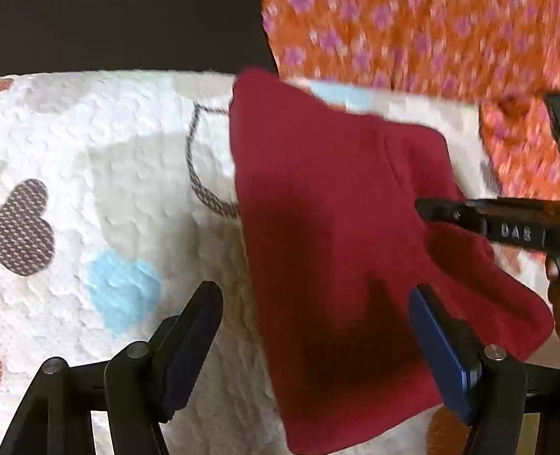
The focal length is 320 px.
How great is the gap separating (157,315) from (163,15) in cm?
30.9

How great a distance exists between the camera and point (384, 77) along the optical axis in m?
0.423

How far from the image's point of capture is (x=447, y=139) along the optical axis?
1.343 ft

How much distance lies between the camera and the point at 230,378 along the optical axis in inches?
6.94

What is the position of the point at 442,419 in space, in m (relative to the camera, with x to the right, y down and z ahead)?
(0.120, 0.152, 0.189)

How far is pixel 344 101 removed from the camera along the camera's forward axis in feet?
1.234

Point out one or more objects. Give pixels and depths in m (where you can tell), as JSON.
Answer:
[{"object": "dark red garment", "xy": [344, 246]}, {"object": "heart-print quilt", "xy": [61, 163], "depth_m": 0.218}]

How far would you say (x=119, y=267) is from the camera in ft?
0.654

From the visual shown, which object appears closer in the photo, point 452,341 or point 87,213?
point 452,341

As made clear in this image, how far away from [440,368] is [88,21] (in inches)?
16.55

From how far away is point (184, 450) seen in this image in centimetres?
14.2

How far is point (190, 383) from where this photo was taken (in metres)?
0.082

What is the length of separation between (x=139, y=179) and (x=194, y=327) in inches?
7.14

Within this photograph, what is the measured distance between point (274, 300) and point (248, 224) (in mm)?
53

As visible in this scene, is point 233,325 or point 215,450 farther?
point 233,325

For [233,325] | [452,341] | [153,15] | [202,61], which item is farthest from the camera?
[202,61]

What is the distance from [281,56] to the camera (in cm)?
37.2

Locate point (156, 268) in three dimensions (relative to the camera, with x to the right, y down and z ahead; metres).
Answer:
(-0.085, 0.028, 0.207)
